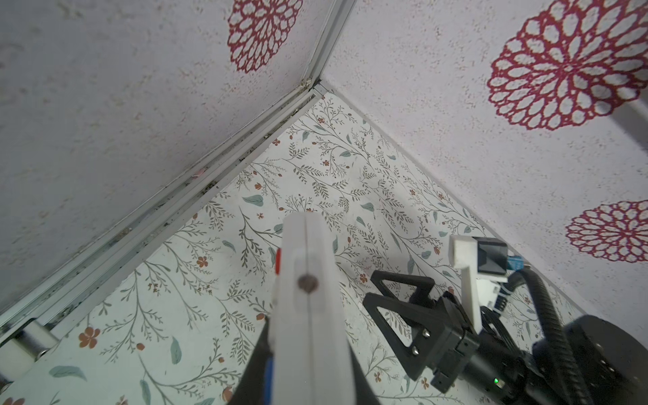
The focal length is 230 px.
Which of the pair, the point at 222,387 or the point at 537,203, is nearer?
the point at 222,387

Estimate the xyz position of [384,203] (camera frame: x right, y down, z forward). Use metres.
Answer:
(0.166, 0.006, 0.472)

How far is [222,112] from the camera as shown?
376 millimetres

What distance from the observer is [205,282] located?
291 mm

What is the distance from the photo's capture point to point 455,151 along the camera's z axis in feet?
1.803

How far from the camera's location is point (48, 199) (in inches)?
8.53

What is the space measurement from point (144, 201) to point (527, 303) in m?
0.797

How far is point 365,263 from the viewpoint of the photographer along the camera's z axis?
39.5cm

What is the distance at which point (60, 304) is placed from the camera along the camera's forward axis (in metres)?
0.246

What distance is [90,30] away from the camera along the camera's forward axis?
0.161m

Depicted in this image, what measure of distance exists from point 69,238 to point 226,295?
19.4 centimetres

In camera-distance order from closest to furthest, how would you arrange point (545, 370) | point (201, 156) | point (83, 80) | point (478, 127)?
point (83, 80)
point (545, 370)
point (201, 156)
point (478, 127)

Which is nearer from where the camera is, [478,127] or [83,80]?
[83,80]

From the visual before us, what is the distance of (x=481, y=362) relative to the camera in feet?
0.725

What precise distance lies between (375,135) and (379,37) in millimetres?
190

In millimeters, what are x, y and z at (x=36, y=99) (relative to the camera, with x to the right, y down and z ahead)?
(-190, -68, 160)

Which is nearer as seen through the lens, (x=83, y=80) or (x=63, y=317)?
(x=83, y=80)

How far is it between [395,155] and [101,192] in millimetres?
550

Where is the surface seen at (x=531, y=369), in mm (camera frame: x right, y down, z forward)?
(213, 147, 212)

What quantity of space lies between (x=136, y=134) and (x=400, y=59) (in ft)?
1.669

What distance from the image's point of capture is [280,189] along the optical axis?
0.391 metres

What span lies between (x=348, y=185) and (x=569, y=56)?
15.96 inches

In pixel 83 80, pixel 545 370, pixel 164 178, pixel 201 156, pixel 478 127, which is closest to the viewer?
pixel 83 80
